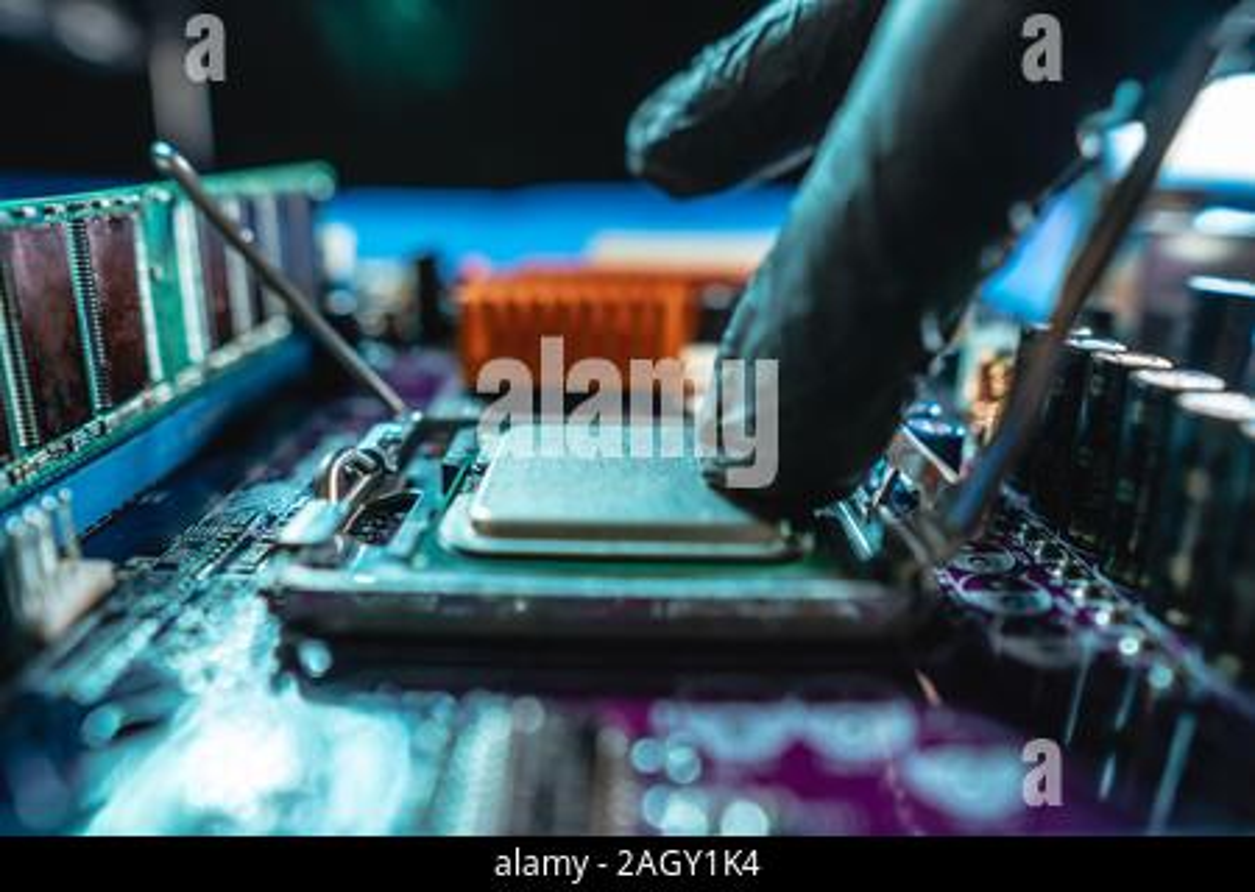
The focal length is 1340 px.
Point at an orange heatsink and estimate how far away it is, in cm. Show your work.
Pixel: (578, 319)
Edges: (461, 324), (734, 282)
Span in the image = √((734 − 461)² + (324 − 282)²) = 276 px
Actual span ≈ 3.9 cm
Distance = focal length × actual span / span in the image = 1340 × 3.9 / 276 = 18.9 cm
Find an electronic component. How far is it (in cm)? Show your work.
Pixel: (606, 500)
Edges: (458, 500), (796, 542)
Span in the image = √((796 − 458)² + (542 − 500)²) = 341 px
Actual span ≈ 3.2 cm
Distance = focal length × actual span / span in the image = 1340 × 3.2 / 341 = 12.6 cm
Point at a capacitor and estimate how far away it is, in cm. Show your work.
Pixel: (1144, 466)
Edges: (1116, 581), (1167, 372)
Span in the image = √((1167 − 1116)² + (581 − 372)²) = 215 px
Actual span ≈ 2.0 cm
Distance = focal length × actual span / span in the image = 1340 × 2.0 / 215 = 12.5 cm
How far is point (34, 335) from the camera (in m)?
0.132
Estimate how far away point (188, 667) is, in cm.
11.7
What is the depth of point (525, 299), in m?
0.190
